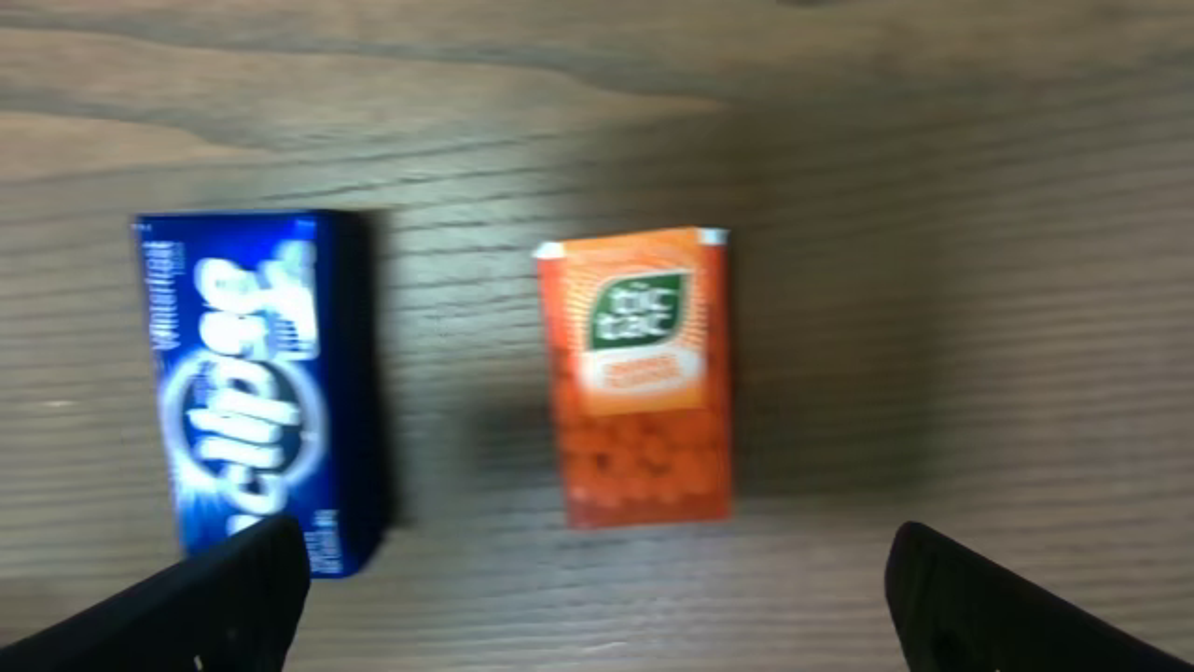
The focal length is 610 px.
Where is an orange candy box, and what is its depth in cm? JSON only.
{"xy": [638, 402], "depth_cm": 12.8}
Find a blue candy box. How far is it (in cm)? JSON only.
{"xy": [262, 411], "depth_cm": 12.0}
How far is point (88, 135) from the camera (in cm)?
13.3
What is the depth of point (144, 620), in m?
0.07
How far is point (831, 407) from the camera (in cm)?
14.3
